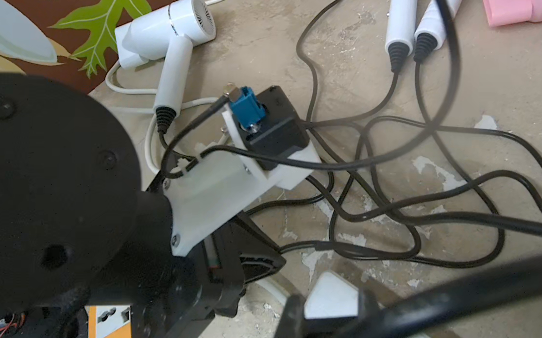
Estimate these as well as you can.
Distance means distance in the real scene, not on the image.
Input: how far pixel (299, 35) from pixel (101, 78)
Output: 40.9 cm
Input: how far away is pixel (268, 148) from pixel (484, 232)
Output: 19.8 cm
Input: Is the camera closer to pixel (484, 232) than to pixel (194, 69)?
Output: Yes
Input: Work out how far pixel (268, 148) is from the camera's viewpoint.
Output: 17.7 cm
